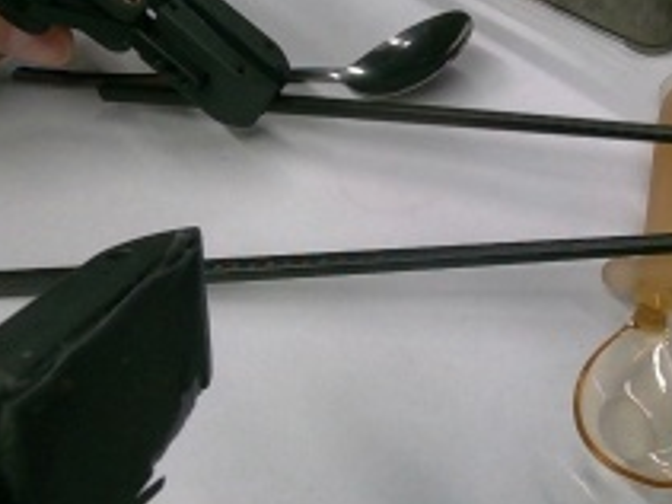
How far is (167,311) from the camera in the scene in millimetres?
77

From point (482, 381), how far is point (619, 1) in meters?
0.144

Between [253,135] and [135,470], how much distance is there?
7.05 inches

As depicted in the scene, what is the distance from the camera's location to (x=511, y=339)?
0.551 feet

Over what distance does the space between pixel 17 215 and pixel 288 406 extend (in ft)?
0.408

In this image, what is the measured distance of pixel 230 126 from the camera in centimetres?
22.6

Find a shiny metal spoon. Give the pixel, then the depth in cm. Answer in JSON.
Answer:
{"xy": [399, 52], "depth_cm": 23.1}

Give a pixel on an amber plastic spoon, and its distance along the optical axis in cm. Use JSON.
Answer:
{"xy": [648, 409], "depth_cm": 14.4}

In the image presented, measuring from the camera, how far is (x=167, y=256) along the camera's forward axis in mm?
79

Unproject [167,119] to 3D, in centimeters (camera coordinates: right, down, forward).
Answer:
(-5.9, -4.8, 25.9)

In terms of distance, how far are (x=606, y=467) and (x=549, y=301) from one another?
0.044m

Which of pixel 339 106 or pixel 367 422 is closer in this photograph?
pixel 367 422

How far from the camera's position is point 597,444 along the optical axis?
5.74 inches

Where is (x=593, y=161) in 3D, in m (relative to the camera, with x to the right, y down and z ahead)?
(0.078, -0.027, 0.198)

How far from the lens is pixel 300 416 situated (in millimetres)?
170

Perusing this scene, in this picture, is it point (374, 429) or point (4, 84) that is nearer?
point (374, 429)

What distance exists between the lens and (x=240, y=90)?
216 mm

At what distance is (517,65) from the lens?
23.6 centimetres

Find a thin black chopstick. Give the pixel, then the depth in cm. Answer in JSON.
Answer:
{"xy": [552, 122], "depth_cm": 19.4}
